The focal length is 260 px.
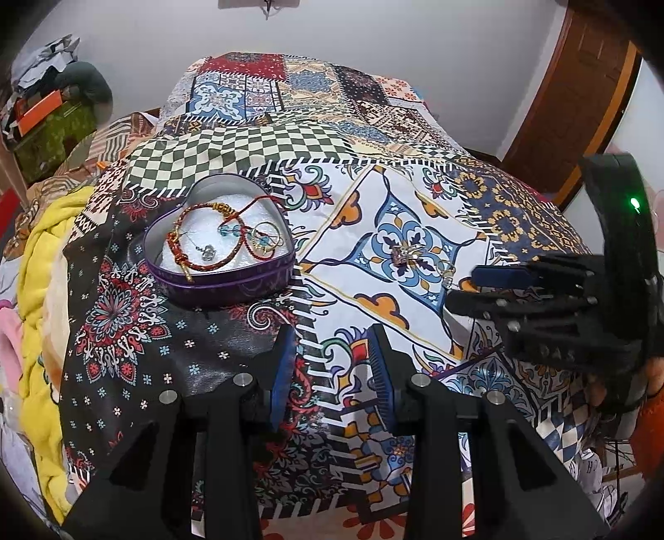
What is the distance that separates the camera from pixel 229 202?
17.7cm

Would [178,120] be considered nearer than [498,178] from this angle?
No

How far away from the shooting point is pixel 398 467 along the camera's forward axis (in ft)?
0.34

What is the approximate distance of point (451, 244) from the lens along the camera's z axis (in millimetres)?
227

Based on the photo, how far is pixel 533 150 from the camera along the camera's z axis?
139.2 centimetres

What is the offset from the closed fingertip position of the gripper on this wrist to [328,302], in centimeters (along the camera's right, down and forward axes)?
(-0.3, -1.2, 3.9)

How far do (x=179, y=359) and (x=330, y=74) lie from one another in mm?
757

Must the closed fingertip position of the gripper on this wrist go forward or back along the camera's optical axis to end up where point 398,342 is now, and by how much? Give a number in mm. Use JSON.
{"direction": "forward", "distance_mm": 30}

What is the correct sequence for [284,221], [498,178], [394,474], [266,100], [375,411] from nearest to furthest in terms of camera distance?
[394,474] → [375,411] → [284,221] → [498,178] → [266,100]

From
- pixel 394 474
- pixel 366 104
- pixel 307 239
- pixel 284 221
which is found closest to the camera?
pixel 394 474

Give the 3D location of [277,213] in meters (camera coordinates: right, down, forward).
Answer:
(-0.037, -0.036, 0.168)

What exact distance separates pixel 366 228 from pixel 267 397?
166mm

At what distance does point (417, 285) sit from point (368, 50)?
60.14 inches

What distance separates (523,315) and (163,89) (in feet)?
5.55

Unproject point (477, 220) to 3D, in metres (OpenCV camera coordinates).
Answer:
(0.155, -0.051, 0.241)

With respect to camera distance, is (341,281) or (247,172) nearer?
(341,281)

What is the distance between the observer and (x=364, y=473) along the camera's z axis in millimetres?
102

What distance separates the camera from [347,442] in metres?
0.12

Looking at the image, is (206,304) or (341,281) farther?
(341,281)

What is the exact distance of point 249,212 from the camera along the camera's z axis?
6.79 inches

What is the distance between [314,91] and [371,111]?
0.15 m

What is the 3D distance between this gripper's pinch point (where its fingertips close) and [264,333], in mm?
46

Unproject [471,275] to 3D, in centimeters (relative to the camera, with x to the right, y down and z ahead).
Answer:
(12.0, 0.7, 19.8)

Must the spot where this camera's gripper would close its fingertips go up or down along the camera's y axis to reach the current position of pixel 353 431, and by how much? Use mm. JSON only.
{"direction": "down", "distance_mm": 55}

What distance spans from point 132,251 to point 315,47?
145.5 centimetres

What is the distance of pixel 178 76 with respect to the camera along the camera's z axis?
35.78 inches

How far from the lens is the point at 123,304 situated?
0.430 feet
